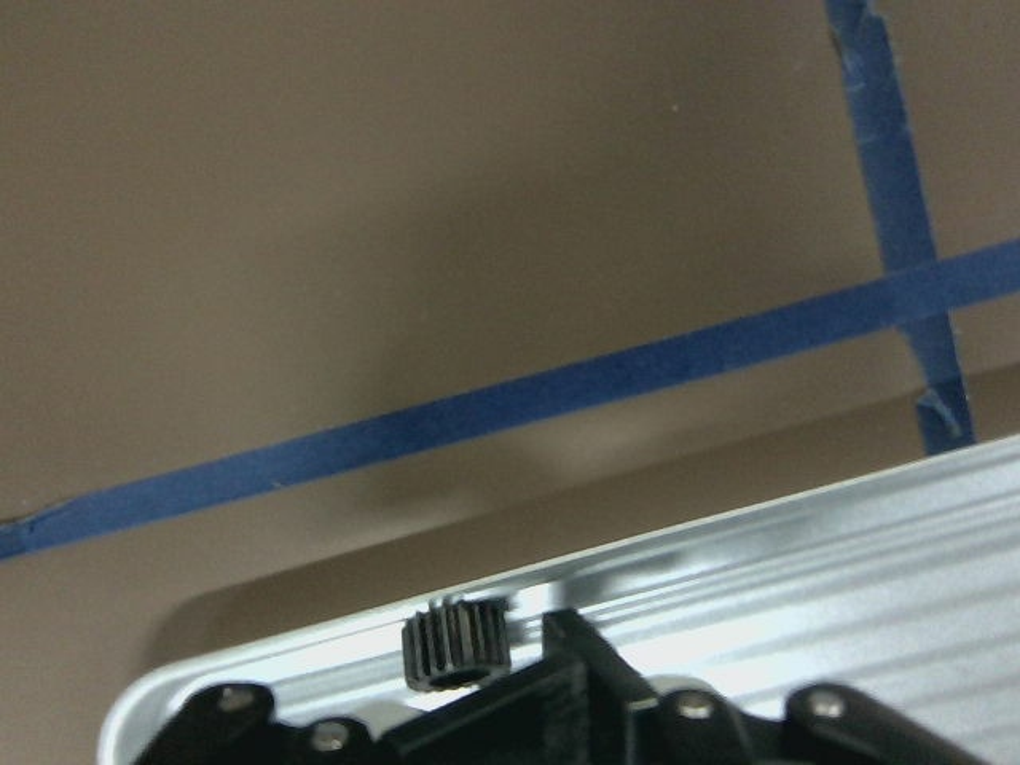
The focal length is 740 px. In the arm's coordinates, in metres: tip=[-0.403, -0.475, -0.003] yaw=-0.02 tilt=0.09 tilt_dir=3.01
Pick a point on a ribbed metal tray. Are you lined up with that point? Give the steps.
Ribbed metal tray: pixel (877, 582)
Where the gripper would land: (567, 643)
Gap right in the picture ≈ 0.063 m
Gap up in the picture ≈ 0.018 m
Picture right, in the arm's axes = (cos(yaw), sin(yaw)) = (cos(-0.02), sin(-0.02)) = (1.000, -0.020)
Picture up, in the arm's axes = (-sin(yaw), cos(yaw)) = (0.020, 1.000)
Move = gap right * picture right + gap up * picture up = 0.063 * (1.000, -0.020) + 0.018 * (0.020, 1.000) = (0.063, 0.017) m
New position = tip + move = (-0.403, -0.475) + (0.063, 0.017) = (-0.340, -0.458) m
Length of the move = sqrt(0.063^2 + 0.017^2) = 0.065 m
Lined up (within 0.02 m)? 0.065 >= 0.02, so no
